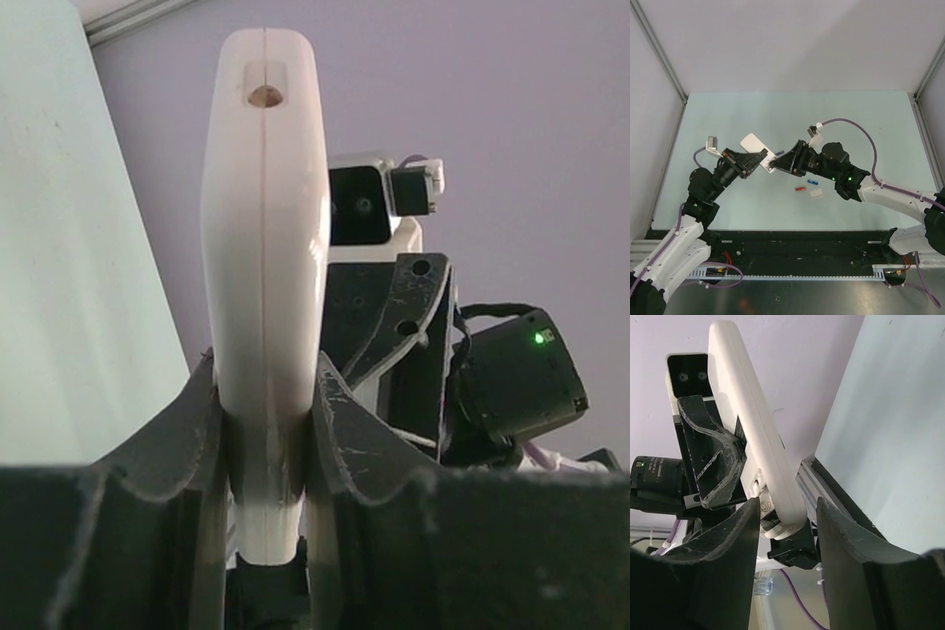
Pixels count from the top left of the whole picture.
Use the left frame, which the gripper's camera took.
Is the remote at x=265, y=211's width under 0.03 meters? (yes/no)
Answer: Yes.
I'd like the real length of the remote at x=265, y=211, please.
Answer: Around 0.107 meters.
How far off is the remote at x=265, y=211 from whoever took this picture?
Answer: Around 0.078 meters.
